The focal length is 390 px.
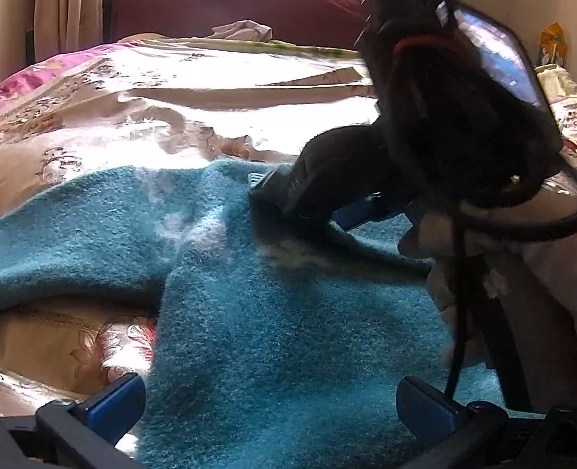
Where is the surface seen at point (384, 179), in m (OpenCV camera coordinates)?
(0.052, -0.031, 0.207)

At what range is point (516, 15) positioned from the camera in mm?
1680

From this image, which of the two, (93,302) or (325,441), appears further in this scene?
(93,302)

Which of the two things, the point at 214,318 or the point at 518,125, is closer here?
the point at 518,125

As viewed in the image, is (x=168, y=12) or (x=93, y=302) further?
(x=168, y=12)

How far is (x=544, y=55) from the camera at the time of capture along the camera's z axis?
146.7 cm

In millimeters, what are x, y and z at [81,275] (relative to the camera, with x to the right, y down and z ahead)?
(-124, 22, 209)

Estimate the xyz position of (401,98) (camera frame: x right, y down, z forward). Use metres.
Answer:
(0.044, -0.054, 0.143)

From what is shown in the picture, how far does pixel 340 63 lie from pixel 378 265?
965 mm

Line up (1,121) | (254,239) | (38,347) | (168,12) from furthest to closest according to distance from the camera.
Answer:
(168,12), (1,121), (254,239), (38,347)

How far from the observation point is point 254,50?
114.3 cm

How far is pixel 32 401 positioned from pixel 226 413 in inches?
4.06

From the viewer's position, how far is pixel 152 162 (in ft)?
1.256

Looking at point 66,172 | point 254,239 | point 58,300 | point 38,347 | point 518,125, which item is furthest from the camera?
point 66,172

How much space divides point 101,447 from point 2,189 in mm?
365

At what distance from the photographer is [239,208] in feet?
1.034

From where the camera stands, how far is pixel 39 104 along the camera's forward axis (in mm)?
594

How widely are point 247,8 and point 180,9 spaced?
0.366 m

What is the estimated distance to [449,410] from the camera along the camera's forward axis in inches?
3.69

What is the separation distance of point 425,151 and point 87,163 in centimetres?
33.8

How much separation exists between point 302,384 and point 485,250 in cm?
11.1

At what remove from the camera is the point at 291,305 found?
0.758 feet

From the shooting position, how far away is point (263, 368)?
193 millimetres
